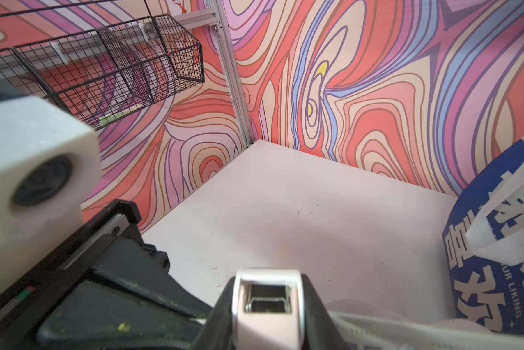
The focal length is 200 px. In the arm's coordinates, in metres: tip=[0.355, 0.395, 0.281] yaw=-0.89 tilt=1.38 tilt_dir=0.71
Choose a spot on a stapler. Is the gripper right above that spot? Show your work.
Stapler: at (267, 330)
Going straight down, the gripper lands at: (271, 286)
Error right in the picture ≈ -0.001 m
Error up in the picture ≈ -0.019 m
Picture right, in the arm's axes = (cos(yaw), sin(yaw)) = (cos(-0.89), sin(-0.89)) = (0.629, -0.777)
Picture up, in the arm's axes = (-sin(yaw), cos(yaw)) = (0.777, 0.629)
Move = error right × picture right + error up × picture up = -0.001 × (0.629, -0.777) + (-0.019) × (0.777, 0.629) = (-0.015, -0.011) m
Target = tip + move = (0.355, 0.395) + (-0.015, -0.011) = (0.340, 0.384) m
Length of the move = √((-0.015)² + (-0.011)²) = 0.019 m
Lined up (within 0.02 m)? 0.019 < 0.02, so yes
